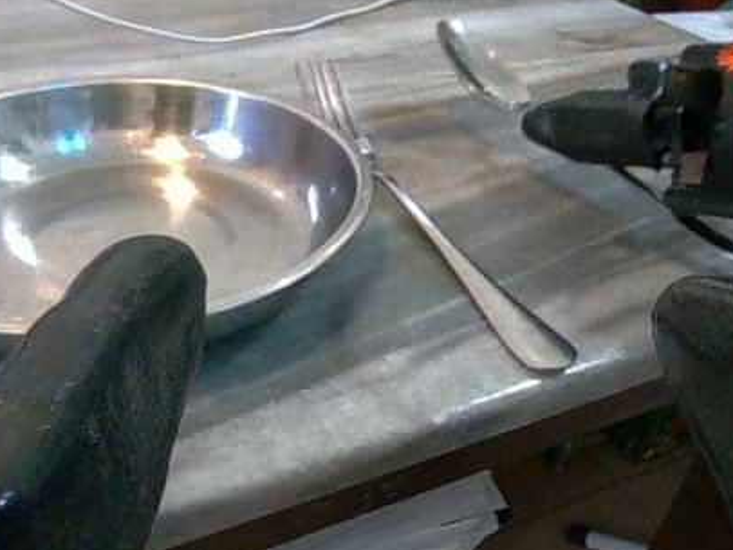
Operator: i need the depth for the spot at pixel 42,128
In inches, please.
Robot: 10.7 inches.
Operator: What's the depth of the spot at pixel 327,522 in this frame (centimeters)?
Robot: 21.1 centimeters.
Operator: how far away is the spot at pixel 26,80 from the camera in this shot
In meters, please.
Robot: 0.361 meters.
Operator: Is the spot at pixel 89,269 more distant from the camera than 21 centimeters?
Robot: No.
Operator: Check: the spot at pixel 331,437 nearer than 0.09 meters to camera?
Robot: No.
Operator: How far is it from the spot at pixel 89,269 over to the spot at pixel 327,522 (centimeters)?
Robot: 14.4 centimeters.
